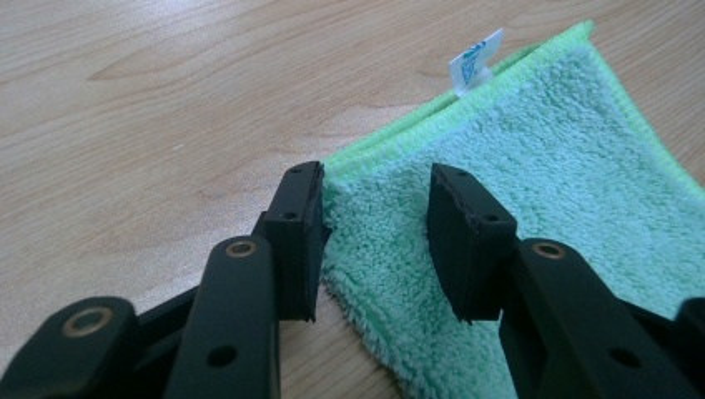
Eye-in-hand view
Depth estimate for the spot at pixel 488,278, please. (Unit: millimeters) Around 75 mm.
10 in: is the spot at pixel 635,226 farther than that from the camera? No
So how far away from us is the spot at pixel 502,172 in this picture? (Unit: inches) Roughly 4.5 in.
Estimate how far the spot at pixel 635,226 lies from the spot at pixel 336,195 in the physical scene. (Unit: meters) About 0.095 m, straight-line.
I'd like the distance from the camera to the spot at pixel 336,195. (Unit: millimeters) 102 mm, roughly.
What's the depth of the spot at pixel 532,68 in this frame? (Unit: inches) Close to 5.1 in.
